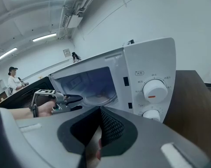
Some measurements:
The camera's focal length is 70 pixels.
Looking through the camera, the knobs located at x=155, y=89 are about 9.0 cm away.
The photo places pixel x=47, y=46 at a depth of 305.8 cm.
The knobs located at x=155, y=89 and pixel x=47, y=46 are 553.1 cm apart.
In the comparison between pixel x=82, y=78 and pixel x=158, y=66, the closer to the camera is pixel x=158, y=66.
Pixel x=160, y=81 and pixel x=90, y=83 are 49.1 cm apart.
